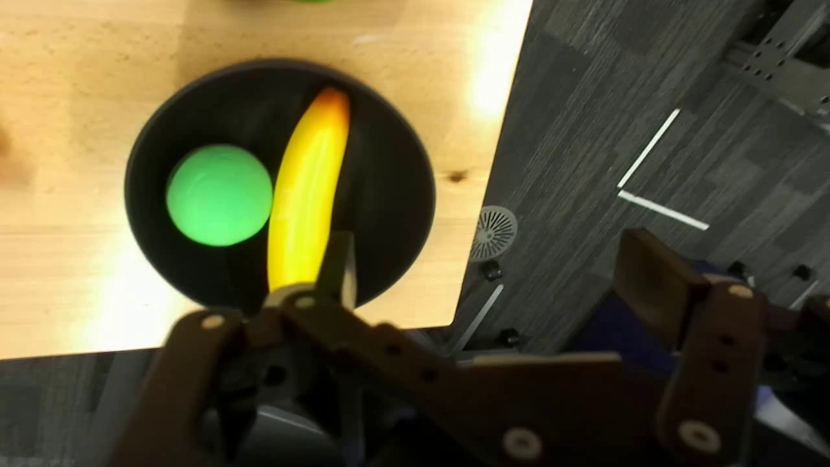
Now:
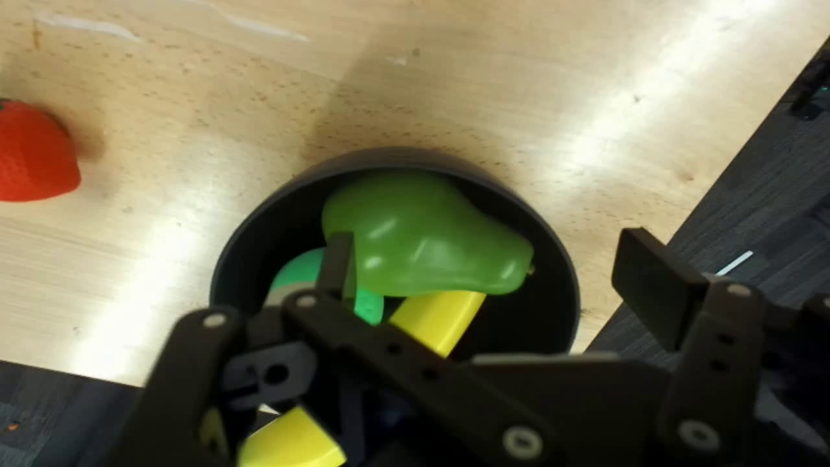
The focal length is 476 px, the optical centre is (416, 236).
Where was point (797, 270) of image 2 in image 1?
[720, 114]
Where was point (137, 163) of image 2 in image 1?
[42, 145]
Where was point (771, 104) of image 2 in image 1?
out of view
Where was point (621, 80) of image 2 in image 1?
out of view
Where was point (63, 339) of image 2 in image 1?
[41, 325]
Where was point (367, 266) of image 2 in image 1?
[252, 167]
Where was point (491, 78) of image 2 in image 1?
out of view
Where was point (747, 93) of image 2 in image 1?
out of view
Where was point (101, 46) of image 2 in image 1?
out of view
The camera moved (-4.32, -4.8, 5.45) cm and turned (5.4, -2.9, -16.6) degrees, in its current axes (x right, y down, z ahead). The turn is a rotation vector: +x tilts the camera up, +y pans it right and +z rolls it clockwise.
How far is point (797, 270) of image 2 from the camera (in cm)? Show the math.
Match in image 1: (720, 114)
Lens distortion: small
Without the rotation = (720, 114) rotated by (-5.4, 2.9, 16.6) degrees = (768, 254)
Disparity in x = 768 - 797 = -29 px
Pixels from centre = 768 - 416 = 352 px
Depth = (focal length * move right - pixels from centre * move ahead) / disparity = (476 * (-4.32) - 352 * 5.45) / (-29) = (-2056.32 - 1918.4) / (-29) = -3974.72 / (-29) = 137.1 cm
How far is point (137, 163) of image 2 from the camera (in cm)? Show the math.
Match in image 1: (42, 145)
Lens distortion: small
Without the rotation = (42, 145) rotated by (-5.4, 2.9, 16.6) degrees = (119, 99)
Disparity in y = 99 - 163 = -64 px
Pixels from centre = 99 - 236 = -137 px
Depth = (focal length * move down - pixels from centre * move ahead) / disparity = (476 * (-4.8) - (-137) * 5.45) / (-64) = (-2284.8 - (-746.65)) / (-64) = -1538.15 / (-64) = 24.0 cm
